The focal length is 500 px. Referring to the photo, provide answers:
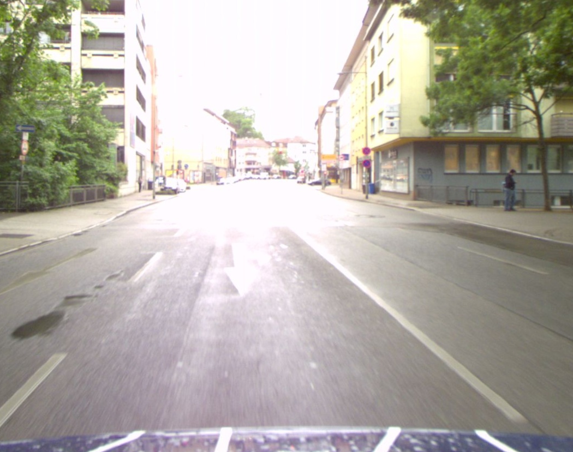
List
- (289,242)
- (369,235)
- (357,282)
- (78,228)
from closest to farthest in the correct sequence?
(357,282) < (289,242) < (369,235) < (78,228)

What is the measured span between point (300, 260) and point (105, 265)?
3788 mm

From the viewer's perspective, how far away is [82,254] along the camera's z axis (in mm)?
10766

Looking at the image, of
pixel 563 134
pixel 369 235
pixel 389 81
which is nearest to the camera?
pixel 369 235

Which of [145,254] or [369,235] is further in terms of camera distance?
[369,235]

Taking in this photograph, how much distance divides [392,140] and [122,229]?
2162 centimetres

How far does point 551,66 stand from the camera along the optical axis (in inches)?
753

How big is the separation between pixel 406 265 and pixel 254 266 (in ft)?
9.07

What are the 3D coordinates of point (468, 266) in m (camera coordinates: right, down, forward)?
(3.25, 0.70, 9.74)

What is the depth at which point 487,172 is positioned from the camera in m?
32.1

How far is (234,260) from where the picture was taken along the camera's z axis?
9871 millimetres

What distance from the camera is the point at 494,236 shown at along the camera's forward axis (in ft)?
49.4

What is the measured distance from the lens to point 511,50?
57.5 feet

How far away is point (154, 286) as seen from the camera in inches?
301

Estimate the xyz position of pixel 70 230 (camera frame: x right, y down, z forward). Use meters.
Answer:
(-7.23, 0.15, 15.76)

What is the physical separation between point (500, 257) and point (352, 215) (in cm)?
993

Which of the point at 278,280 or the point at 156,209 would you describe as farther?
the point at 156,209

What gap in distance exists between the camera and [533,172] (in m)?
32.7

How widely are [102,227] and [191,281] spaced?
10.5 meters

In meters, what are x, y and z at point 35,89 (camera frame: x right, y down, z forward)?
(-12.41, -6.68, 22.61)

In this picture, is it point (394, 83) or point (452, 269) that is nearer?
point (452, 269)

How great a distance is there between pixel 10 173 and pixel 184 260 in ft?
48.6

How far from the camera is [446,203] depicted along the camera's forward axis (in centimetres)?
2784
